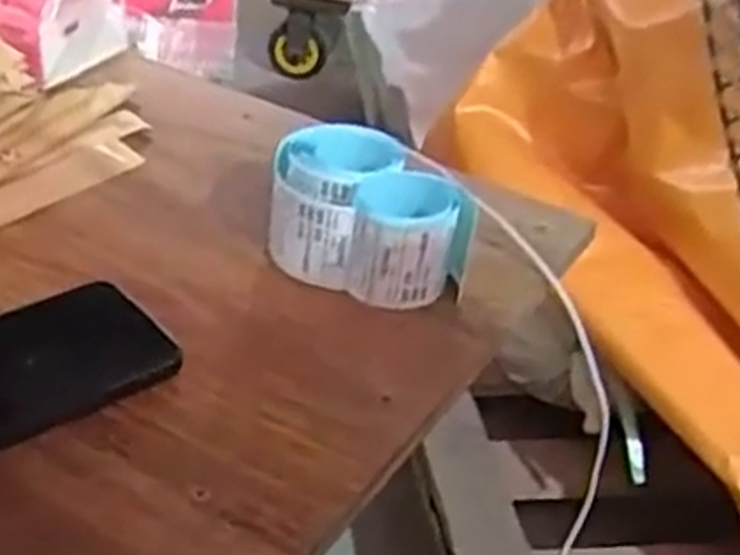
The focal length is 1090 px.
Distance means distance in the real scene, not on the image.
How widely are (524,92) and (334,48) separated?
114.4 cm

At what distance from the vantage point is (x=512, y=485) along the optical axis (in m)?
1.251

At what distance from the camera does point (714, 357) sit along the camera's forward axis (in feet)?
3.545

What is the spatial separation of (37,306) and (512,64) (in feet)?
2.615

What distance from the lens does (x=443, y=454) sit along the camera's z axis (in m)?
1.294

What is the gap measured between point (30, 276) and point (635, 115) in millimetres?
742

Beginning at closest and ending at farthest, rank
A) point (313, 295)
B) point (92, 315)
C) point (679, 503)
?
point (92, 315)
point (313, 295)
point (679, 503)

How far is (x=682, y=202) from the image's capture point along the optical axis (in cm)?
114.3

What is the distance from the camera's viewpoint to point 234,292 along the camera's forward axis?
588mm

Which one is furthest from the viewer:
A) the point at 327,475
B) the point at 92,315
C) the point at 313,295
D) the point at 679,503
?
the point at 679,503

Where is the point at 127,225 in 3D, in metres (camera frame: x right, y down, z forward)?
(-0.141, -0.030, 0.633)

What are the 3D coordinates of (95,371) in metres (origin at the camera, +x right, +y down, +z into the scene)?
(-0.129, 0.044, 0.506)

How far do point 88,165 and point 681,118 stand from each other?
25.12 inches

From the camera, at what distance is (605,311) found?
1089 mm

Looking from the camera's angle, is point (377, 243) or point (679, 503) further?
point (679, 503)

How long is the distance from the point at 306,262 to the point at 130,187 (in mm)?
135

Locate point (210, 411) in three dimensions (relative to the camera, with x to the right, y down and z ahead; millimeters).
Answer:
(-75, 63, 504)

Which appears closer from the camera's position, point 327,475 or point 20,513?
point 20,513

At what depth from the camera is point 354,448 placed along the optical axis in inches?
19.54

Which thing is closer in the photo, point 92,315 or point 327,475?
point 327,475

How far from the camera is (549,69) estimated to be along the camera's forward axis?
121.6 cm

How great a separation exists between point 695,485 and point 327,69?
140.1 cm

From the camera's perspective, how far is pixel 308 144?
62.2 centimetres
